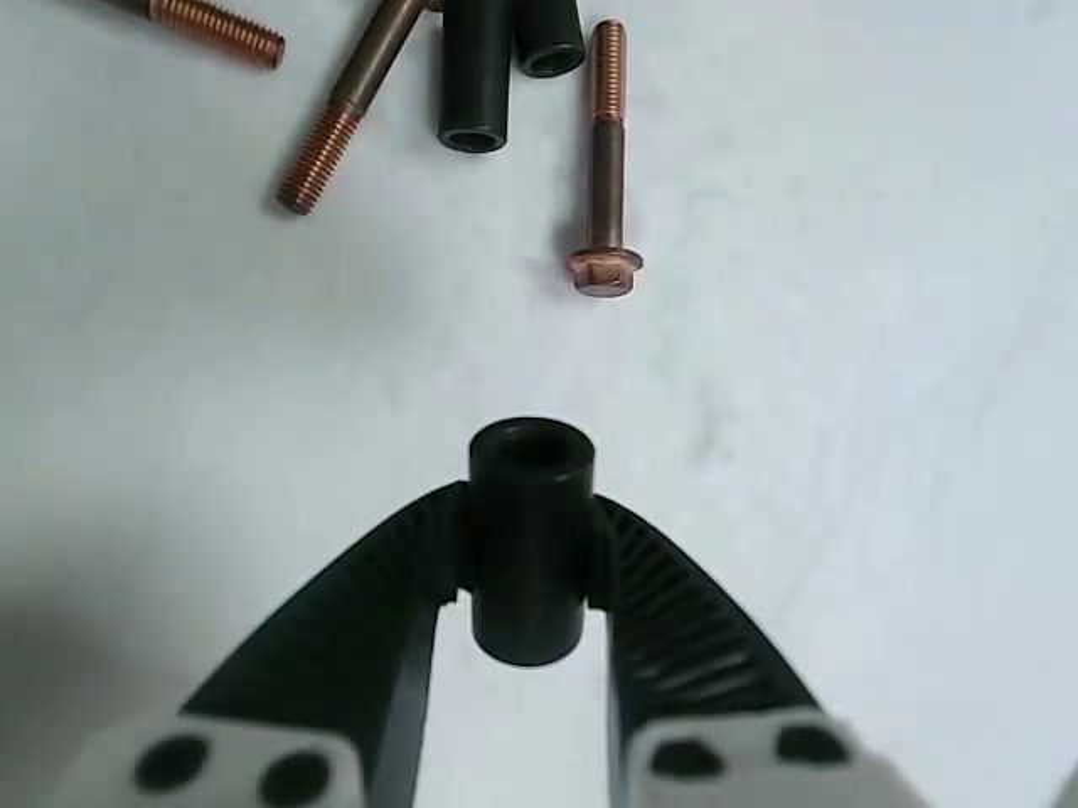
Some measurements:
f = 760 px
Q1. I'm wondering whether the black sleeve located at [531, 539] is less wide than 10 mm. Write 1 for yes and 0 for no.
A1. 0

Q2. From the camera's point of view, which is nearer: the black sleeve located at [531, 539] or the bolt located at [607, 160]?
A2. The black sleeve, it seems.

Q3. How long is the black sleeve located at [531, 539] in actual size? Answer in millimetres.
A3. About 43 mm.

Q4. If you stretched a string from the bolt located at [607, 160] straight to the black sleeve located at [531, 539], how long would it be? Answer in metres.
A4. approx 0.123 m

